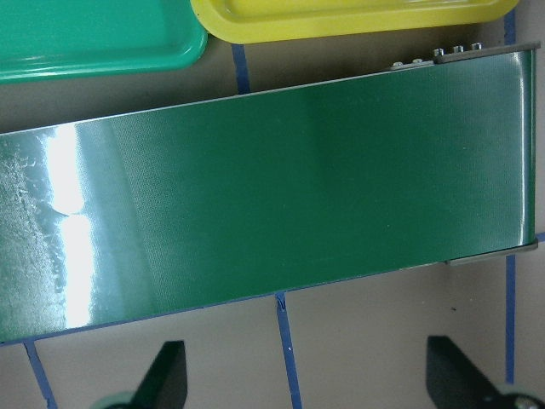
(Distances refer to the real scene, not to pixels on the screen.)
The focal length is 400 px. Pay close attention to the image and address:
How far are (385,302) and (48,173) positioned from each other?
1.043 ft

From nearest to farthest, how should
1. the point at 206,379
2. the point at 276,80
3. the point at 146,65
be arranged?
the point at 146,65 → the point at 276,80 → the point at 206,379

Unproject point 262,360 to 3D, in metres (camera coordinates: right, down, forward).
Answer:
(-0.012, 0.158, 0.402)

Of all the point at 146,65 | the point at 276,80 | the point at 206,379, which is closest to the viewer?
the point at 146,65

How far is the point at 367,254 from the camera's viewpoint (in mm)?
308

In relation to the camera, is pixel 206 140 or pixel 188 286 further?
pixel 188 286

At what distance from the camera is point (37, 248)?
0.286 m

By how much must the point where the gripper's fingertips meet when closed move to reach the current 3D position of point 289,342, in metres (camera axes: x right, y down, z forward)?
(0.004, 0.082, 0.239)

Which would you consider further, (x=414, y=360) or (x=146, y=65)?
(x=414, y=360)

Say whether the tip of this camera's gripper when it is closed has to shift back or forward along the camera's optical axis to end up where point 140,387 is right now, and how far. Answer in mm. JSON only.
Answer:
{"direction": "back", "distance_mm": 46}

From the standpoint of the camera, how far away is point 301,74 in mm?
337

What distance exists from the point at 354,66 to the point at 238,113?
0.126 metres

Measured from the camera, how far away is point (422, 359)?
41.9cm

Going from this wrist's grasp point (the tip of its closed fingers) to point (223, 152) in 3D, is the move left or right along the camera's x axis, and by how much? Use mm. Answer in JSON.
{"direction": "left", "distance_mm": 48}

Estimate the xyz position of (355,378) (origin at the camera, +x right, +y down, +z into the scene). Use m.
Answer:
(0.086, 0.184, 0.417)

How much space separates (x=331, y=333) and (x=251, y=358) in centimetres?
8.5

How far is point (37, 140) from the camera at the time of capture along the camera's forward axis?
10.55 inches

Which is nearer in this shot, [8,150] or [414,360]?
[8,150]

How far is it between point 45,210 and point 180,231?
95 mm

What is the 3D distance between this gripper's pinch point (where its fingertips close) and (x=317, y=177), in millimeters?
153

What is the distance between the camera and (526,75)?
0.931 ft

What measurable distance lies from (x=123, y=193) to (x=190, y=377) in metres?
0.218

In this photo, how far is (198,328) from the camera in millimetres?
387

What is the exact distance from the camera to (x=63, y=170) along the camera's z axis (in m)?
0.275

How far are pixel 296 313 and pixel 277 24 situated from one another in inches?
10.28

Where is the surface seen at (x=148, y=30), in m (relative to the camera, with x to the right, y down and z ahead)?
(-0.100, -0.139, 0.316)

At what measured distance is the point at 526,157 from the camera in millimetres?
299
